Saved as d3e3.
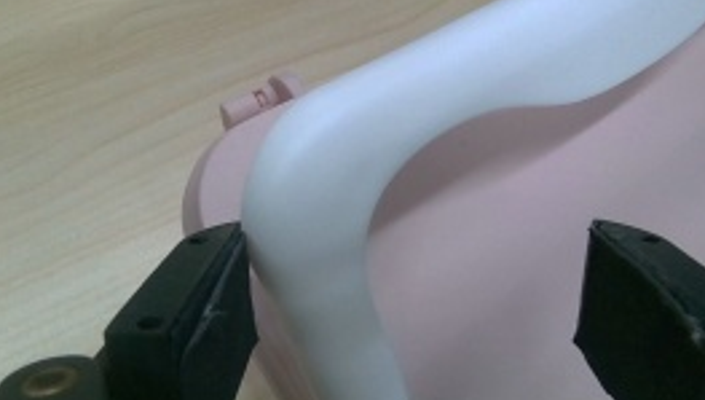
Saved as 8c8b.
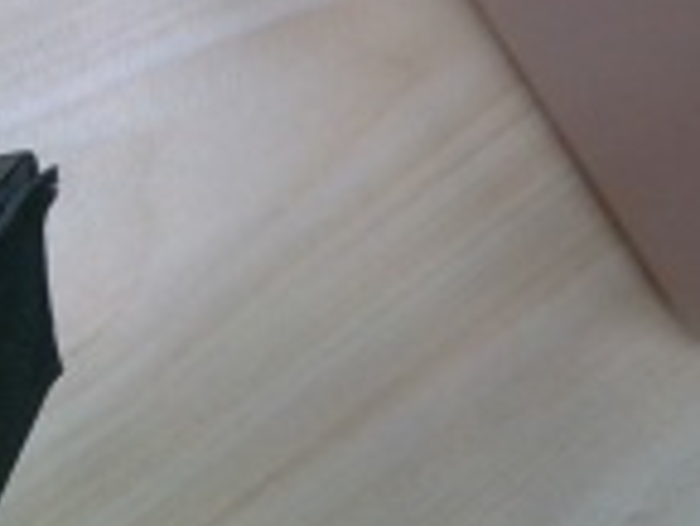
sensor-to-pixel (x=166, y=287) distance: 18.7 cm
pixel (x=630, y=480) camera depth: 20.9 cm
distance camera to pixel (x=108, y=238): 18.4 cm
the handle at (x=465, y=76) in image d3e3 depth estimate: 9.5 cm
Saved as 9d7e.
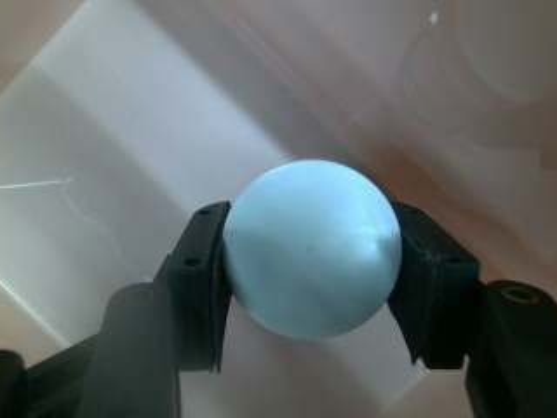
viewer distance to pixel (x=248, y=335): 15.9 cm
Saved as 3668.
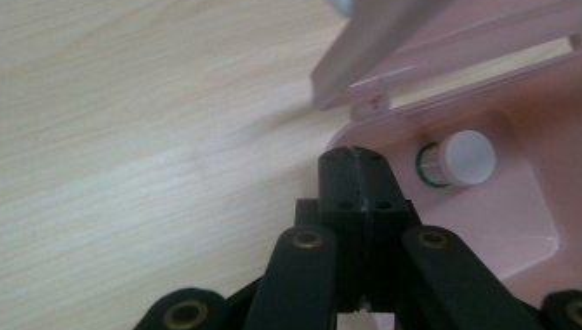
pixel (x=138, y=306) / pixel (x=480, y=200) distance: 29.1 cm
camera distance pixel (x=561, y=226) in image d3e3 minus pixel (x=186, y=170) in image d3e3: -13.1 cm
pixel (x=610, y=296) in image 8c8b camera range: 21.0 cm
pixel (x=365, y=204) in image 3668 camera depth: 8.2 cm
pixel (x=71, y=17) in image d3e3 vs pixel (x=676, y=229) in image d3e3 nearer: pixel (x=676, y=229) in image d3e3
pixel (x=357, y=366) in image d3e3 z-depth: 10.4 cm
